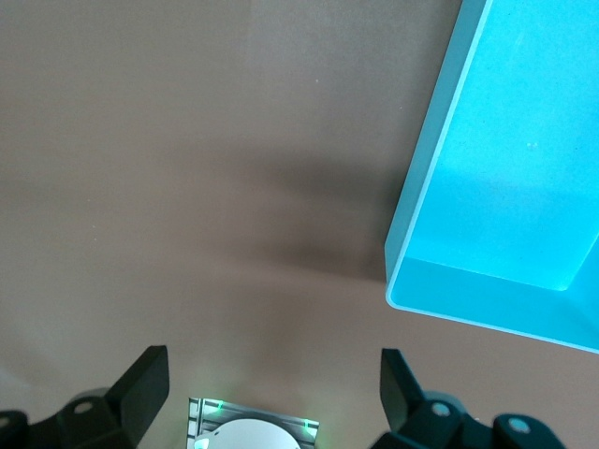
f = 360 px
Question: side-to-side offset of the turquoise bin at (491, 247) from fingertips
Answer: Right by 22.8 cm

Question: Report the turquoise bin's offset above or below the gripper's aim line in the gripper's own frame.
Answer: Up by 0.7 cm

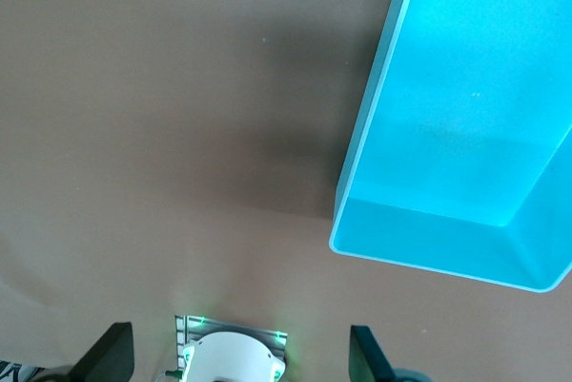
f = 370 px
Question: side-to-side offset of the turquoise bin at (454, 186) from fingertips
Answer: Right by 23.5 cm

Question: Report the turquoise bin's offset above or below the gripper's aim line in the gripper's own frame.
Answer: Up by 4.3 cm

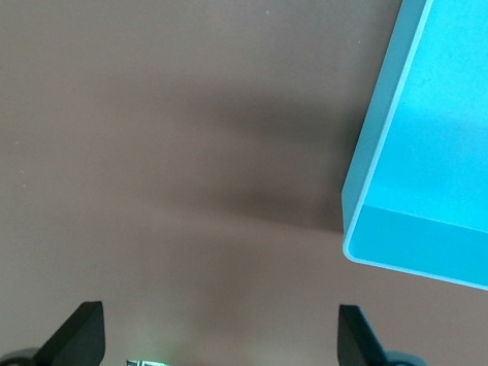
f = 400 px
Question: side-to-side offset of the turquoise bin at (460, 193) from fingertips
Answer: Right by 22.8 cm

Question: Report the turquoise bin's offset above or below the gripper's aim line in the gripper's own frame.
Answer: Up by 0.7 cm

